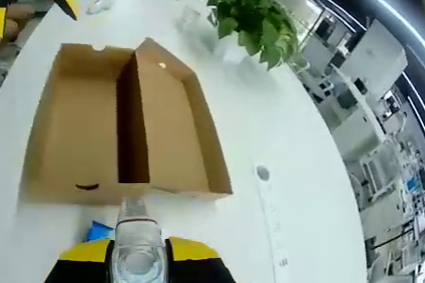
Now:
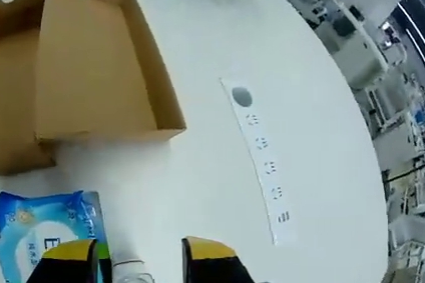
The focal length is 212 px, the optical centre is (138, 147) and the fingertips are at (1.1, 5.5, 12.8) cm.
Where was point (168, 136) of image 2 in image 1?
[218, 197]
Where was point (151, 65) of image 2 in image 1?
[209, 139]
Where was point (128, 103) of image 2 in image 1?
[194, 168]
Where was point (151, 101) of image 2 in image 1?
[206, 166]
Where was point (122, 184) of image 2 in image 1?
[177, 227]
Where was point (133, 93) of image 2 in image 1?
[194, 159]
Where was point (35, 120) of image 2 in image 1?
[149, 174]
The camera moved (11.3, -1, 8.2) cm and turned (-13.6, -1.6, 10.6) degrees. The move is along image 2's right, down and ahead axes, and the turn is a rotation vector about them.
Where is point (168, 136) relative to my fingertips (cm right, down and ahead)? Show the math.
Same point in image 1: (218, 197)
Lens distortion: too large to triangulate
Estimated depth ≈ 24.9 cm
Right of the camera = (x - centre x) · depth / focal length = (168 - 138) · 24.9 / 212 = 3.5 cm
Down from the camera = (y - centre y) · depth / focal length = (136 - 147) · 24.9 / 212 = -1.3 cm
From the fingertips = (right, down, depth) - fingertips = (3.5, -1.3, 24.9) - (1.1, 5.5, 12.8) = (2.4, -6.8, 12.1) cm
Between the fingers? no
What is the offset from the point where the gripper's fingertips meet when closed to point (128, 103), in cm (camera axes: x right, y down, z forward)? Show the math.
Same point in image 1: (194, 168)
Lens distortion: small
With the camera's turn undone = (194, 168) rotated by (13.6, 1.6, -10.6) degrees = (199, 106)
Parallax in x = 199 - 128 = 71 px
Pixels from centre = 199 - 138 = 61 px
Depth = (focal length · move right - pixels from centre · move ahead) / parallax = (212 · 11.3 - 61 · 8.2) / 71 = (2395.6 - 500.2) / 71 = 1895.4 / 71 = 26.7 cm
Right of the camera ≈ -1.2 cm
Down from the camera ≈ -5.7 cm
From the fingertips = (right, down, depth) - fingertips = (-1.2, -5.7, 26.7) - (1.1, 5.5, 12.8) = (-2.3, -11.2, 13.9) cm
Between the fingers? no
